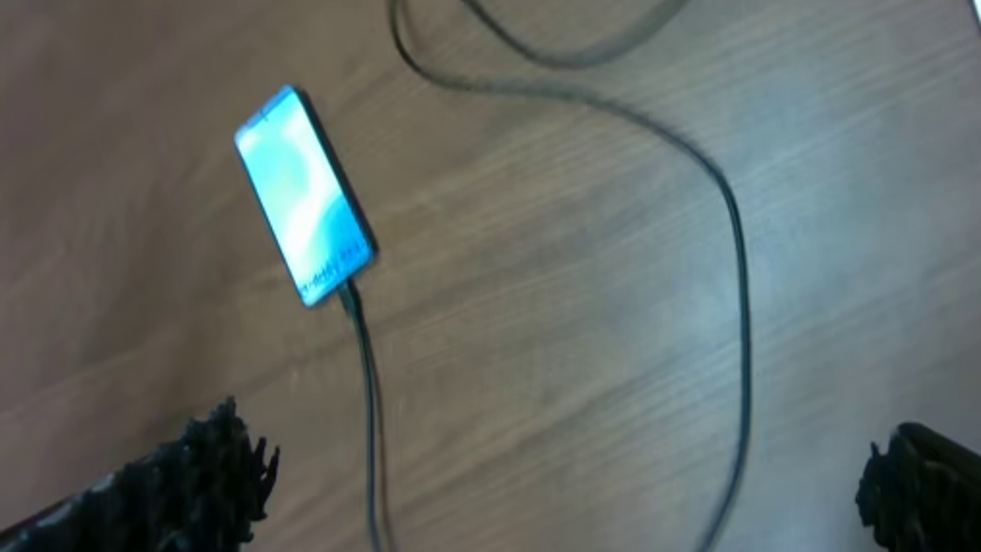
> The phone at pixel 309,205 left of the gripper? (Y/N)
Y.
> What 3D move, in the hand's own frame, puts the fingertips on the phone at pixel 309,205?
204 millimetres to the left, 110 millimetres down, 354 millimetres forward.
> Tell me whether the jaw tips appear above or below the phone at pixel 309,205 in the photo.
Below.
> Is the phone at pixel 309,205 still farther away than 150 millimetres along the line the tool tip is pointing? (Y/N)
Y.
